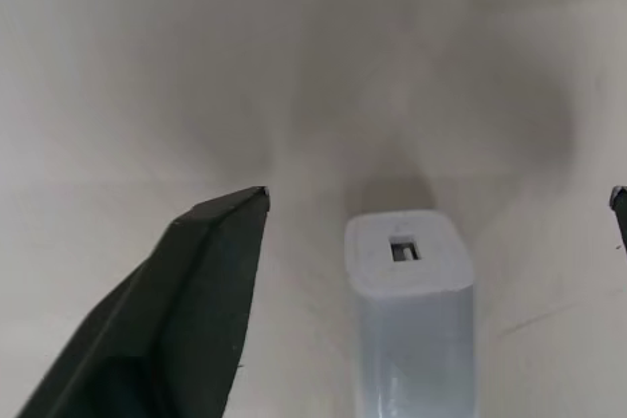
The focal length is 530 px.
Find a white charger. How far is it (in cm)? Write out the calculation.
Location: (409, 267)
Edges: (359, 350), (473, 343)
Apparent size = sqrt((473 - 359)^2 + (350 - 343)^2) = 114 px
Actual size: about 2.0 cm
Distance = focal length * actual size / apparent size = 530 * 2.0 / 114 = 9.3 cm
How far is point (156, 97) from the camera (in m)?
0.102
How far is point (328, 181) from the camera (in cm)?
11.0
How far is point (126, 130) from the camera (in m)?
0.103
